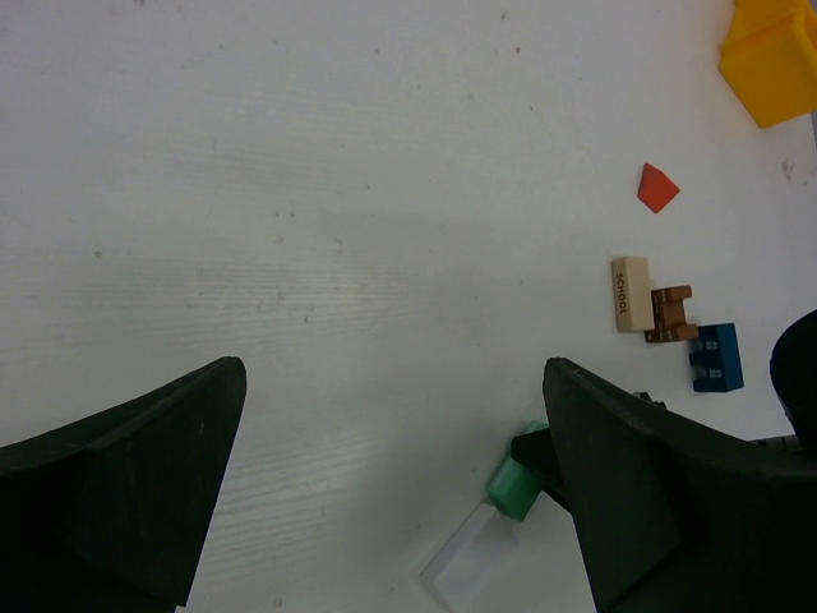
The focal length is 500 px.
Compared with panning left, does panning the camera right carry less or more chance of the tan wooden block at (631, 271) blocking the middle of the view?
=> more
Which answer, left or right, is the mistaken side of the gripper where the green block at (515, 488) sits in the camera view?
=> left
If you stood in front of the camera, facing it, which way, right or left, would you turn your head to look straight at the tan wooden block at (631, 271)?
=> left
